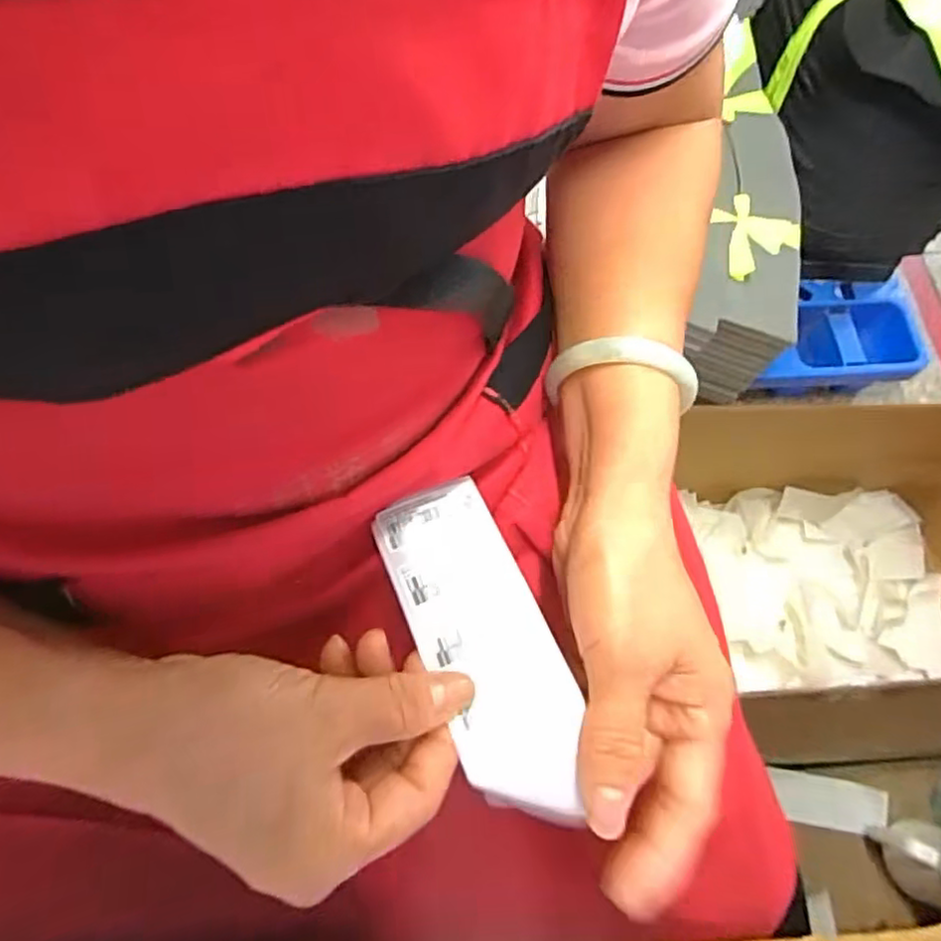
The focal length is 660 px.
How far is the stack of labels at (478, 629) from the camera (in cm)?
27.0
